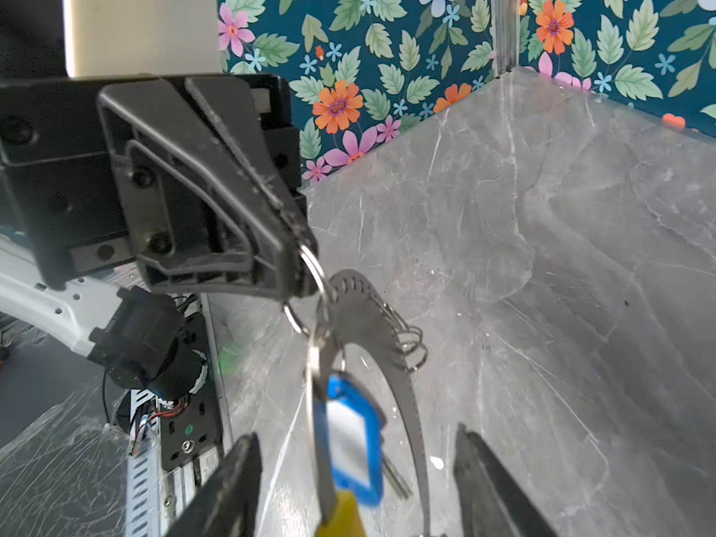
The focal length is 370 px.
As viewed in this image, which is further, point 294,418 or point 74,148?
point 294,418

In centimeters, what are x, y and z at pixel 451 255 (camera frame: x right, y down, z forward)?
(12.7, -1.8, 50.5)

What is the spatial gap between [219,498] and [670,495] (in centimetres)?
37.8

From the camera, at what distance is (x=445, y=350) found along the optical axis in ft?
1.410

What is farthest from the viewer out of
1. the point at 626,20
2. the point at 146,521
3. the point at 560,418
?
the point at 626,20

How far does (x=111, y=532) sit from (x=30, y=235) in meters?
0.432

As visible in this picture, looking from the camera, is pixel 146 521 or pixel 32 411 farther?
pixel 32 411

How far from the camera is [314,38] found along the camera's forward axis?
2.035 ft

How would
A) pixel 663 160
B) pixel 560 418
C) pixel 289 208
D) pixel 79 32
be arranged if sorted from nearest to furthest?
pixel 289 208
pixel 79 32
pixel 560 418
pixel 663 160

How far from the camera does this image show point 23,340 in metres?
0.658

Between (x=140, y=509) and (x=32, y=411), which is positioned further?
(x=32, y=411)

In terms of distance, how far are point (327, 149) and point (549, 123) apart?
1.342ft

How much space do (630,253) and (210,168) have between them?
1.608 ft

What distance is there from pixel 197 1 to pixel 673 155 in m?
0.614

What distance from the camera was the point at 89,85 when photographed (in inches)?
4.13

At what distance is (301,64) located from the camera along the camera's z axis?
63.7cm

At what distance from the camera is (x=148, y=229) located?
0.122m

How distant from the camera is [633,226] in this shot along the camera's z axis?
451mm

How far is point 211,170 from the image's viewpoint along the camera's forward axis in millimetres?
92

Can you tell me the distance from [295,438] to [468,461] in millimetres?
372

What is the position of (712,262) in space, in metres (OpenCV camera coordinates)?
(0.378, -0.007, 0.399)

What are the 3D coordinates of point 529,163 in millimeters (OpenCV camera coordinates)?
(265, -154, 567)

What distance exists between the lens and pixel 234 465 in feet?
0.274
